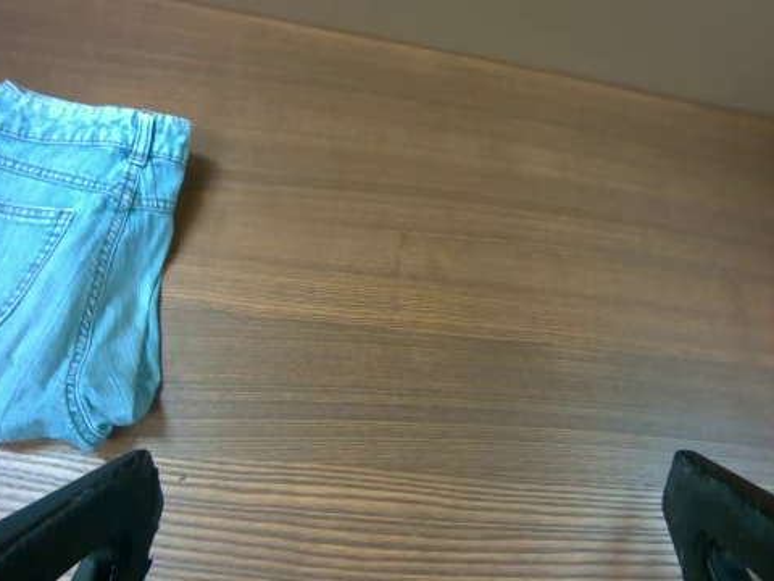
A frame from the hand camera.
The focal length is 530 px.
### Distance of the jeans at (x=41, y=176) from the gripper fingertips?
446mm.

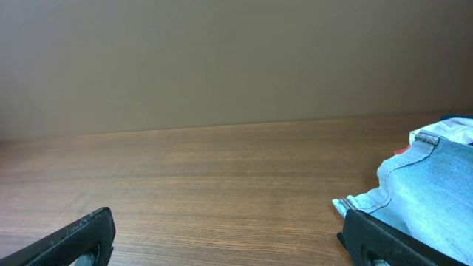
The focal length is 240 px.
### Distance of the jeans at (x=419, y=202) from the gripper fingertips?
276mm.

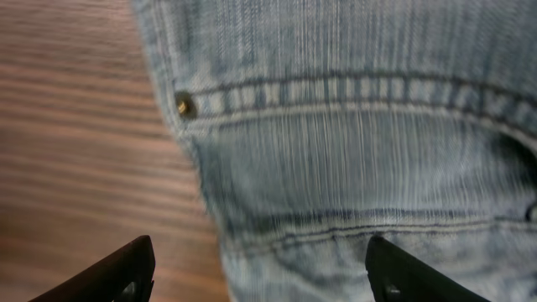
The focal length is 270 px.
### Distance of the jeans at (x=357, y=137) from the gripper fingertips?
50mm.

